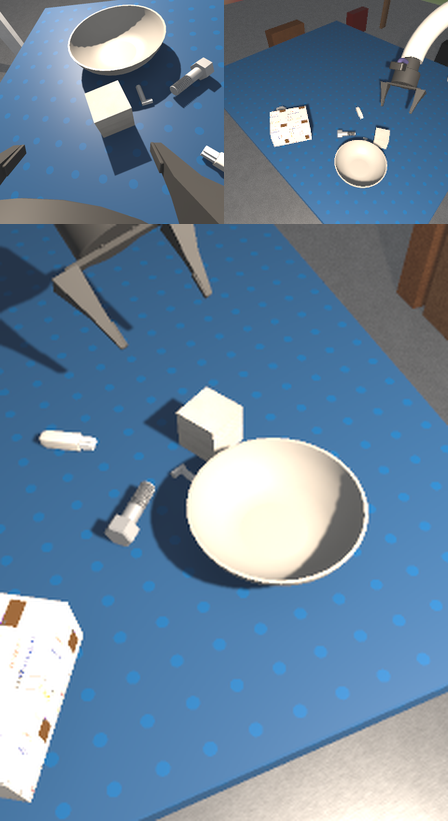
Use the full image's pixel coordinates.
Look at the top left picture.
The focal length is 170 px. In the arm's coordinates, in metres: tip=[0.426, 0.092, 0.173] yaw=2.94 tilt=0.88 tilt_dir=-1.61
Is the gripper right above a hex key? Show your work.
Hex key: at (143, 97)
Going straight down, the gripper lands at: (113, 173)
Gap right in the picture ≈ 0.048 m
Gap up in the picture ≈ 0.103 m
Picture right, in the arm's axes = (cos(yaw), sin(yaw)) = (cos(2.94), sin(2.94)) = (-0.980, 0.200)
Picture up, in the arm's axes = (-sin(yaw), cos(yaw)) = (-0.200, -0.980)
Move = gap right * picture right + gap up * picture up = 0.048 * (-0.980, 0.200) + 0.103 * (-0.200, -0.980) = (-0.068, -0.091) m
Goal = tip + move = (0.426, 0.092) + (-0.068, -0.091) = (0.358, 0.001) m
Length of the move = sqrt((-0.068)^2 + (-0.091)^2) = 0.114 m
Lined up (within 0.02 m)? 0.114 >= 0.02, so no
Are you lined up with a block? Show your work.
Block: at (110, 109)
Going straight down, the gripper lands at: (113, 173)
Gap right in the picture ≈ 0.007 m
Gap up in the picture ≈ 0.064 m
Picture right, in the arm's axes = (cos(yaw), sin(yaw)) = (cos(2.94), sin(2.94)) = (-0.980, 0.200)
Picture up, in the arm's axes = (-sin(yaw), cos(yaw)) = (-0.200, -0.980)
Move = gap right * picture right + gap up * picture up = 0.007 * (-0.980, 0.200) + 0.064 * (-0.200, -0.980) = (-0.020, -0.061) m
Goal = tip + move = (0.426, 0.092) + (-0.020, -0.061) = (0.406, 0.031) m
Length of the move = sqrt((-0.020)^2 + (-0.061)^2) = 0.064 m
Lined up (within 0.02 m)? 0.064 >= 0.02, so no
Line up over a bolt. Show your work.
Bolt: at (196, 73)
Going straight down, the gripper lands at: (113, 173)
Gap right in the picture ≈ 0.124 m
Gap up in the picture ≈ 0.121 m
Picture right, in the arm's axes = (cos(yaw), sin(yaw)) = (cos(2.94), sin(2.94)) = (-0.980, 0.200)
Picture up, in the arm's axes = (-sin(yaw), cos(yaw)) = (-0.200, -0.980)
Move = gap right * picture right + gap up * picture up = 0.124 * (-0.980, 0.200) + 0.121 * (-0.200, -0.980) = (-0.146, -0.094) m
Goal = tip + move = (0.426, 0.092) + (-0.146, -0.094) = (0.280, -0.002) m
Length of the move = sqrt((-0.146)^2 + (-0.094)^2) = 0.174 m
Lined up before the move (within 0.02 m)? 0.174 >= 0.02, so no
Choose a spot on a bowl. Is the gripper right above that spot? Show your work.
Bowl: at (117, 39)
Going straight down, the gripper lands at: (113, 173)
Gap right in the picture ≈ 0.016 m
Gap up in the picture ≈ 0.242 m
Picture right, in the arm's axes = (cos(yaw), sin(yaw)) = (cos(2.94), sin(2.94)) = (-0.980, 0.200)
Picture up, in the arm's axes = (-sin(yaw), cos(yaw)) = (-0.200, -0.980)
Move = gap right * picture right + gap up * picture up = 0.016 * (-0.980, 0.200) + 0.242 * (-0.200, -0.980) = (-0.064, -0.234) m
Goal = tip + move = (0.426, 0.092) + (-0.064, -0.234) = (0.362, -0.142) m
Length of the move = sqrt((-0.064)^2 + (-0.234)^2) = 0.243 m
Lined up (within 0.02 m)? 0.243 >= 0.02, so no
